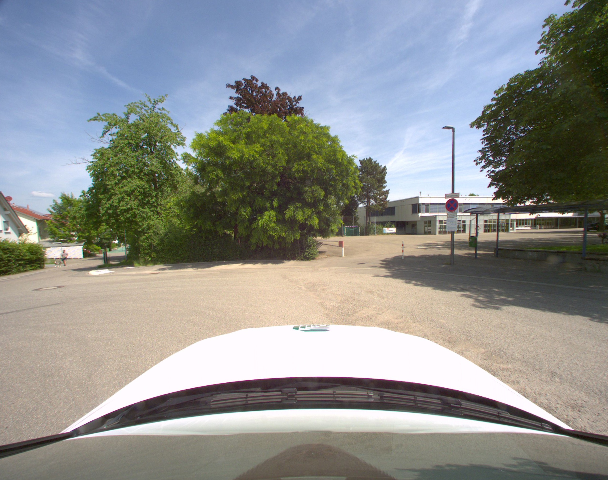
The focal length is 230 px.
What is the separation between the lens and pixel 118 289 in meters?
8.14

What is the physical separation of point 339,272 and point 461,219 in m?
44.7

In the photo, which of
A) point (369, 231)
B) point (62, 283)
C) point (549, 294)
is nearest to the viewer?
point (549, 294)

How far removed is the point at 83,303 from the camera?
20.5 feet

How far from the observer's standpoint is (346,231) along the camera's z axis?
159 feet

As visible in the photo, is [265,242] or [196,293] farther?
[265,242]

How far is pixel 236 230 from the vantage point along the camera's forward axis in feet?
53.4

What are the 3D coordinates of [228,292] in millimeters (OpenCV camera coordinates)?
(-2420, 1618, 6879)

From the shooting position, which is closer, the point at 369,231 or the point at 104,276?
the point at 104,276

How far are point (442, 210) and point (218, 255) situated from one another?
162 ft

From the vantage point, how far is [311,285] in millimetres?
7453

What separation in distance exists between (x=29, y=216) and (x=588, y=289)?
6040cm

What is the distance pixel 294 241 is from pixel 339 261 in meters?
3.23

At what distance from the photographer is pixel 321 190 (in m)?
15.6

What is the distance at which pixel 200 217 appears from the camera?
14.0 meters

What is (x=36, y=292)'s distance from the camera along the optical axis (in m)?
8.03

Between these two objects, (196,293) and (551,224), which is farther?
(551,224)

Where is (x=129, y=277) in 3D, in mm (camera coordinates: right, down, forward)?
(-8721, 1851, 11077)

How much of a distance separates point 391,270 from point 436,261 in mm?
2984

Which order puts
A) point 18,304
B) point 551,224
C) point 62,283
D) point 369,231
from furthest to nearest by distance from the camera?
point 551,224 → point 369,231 → point 62,283 → point 18,304

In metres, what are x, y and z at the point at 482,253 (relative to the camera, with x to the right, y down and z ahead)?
(10.95, 0.92, 14.26)

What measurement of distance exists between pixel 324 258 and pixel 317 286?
23.6 ft

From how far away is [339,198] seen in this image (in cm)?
1638
